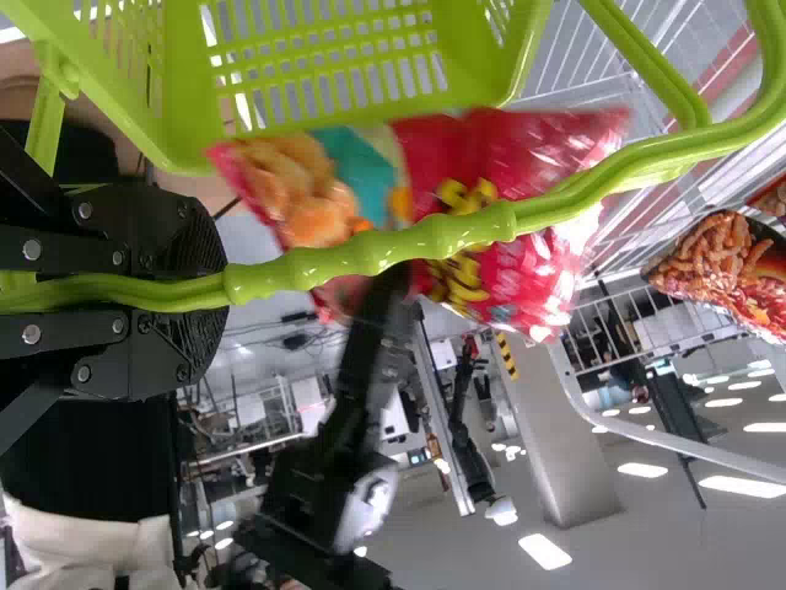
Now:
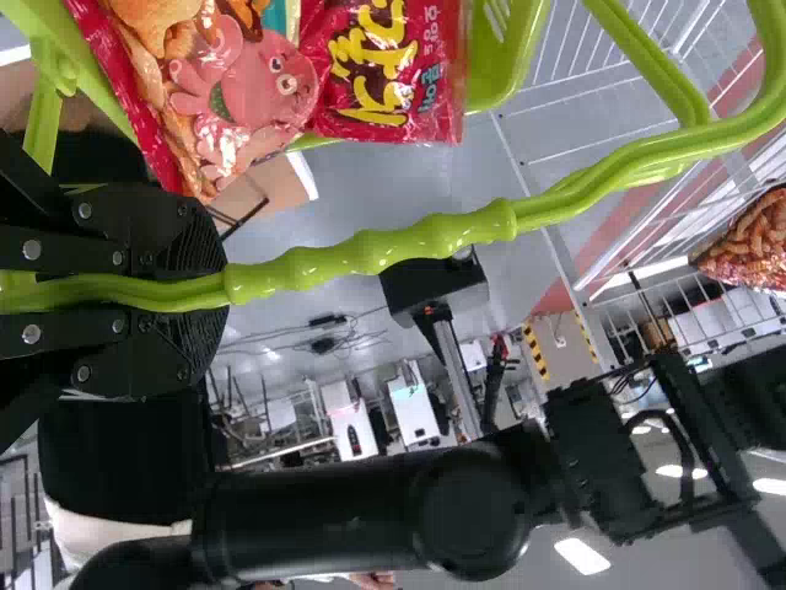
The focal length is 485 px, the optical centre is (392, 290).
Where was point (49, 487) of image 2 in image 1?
[9, 486]
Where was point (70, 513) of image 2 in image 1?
[34, 511]
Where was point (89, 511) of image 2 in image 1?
[54, 509]
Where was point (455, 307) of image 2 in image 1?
[426, 307]
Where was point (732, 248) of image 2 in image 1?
[678, 266]
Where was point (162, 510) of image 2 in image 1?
[127, 507]
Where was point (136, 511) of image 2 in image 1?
[101, 508]
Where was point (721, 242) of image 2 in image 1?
[668, 259]
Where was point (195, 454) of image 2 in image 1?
[163, 450]
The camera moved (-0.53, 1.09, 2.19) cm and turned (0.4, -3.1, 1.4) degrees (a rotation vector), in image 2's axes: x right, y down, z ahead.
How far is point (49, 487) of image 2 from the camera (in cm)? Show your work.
Same point in image 1: (9, 486)
Lens distortion: small
Corrected for the turn = (9, 486) rotated by (-0.4, 3.1, -1.4) degrees = (54, 491)
Parallax in x = 54 − 49 = 5 px, too small to triangulate
Depth ≈ 115.7 cm
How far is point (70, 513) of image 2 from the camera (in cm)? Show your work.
Same point in image 1: (34, 511)
Lens distortion: small
Corrected for the turn = (34, 511) rotated by (-0.4, 3.1, -1.4) degrees = (77, 515)
Parallax in x = 77 − 70 = 7 px, too small to triangulate
Depth ≈ 116.3 cm
